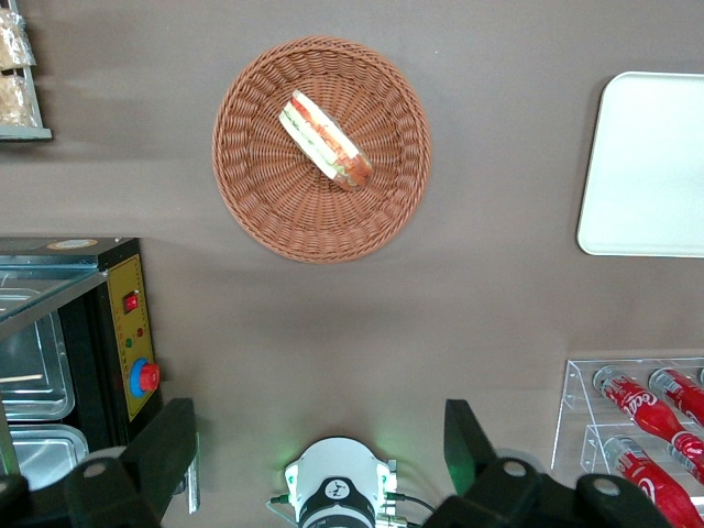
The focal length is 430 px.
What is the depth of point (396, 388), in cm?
73.5
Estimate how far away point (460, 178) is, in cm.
63.8
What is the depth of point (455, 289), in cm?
68.7
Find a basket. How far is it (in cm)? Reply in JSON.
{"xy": [284, 202], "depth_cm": 62.9}
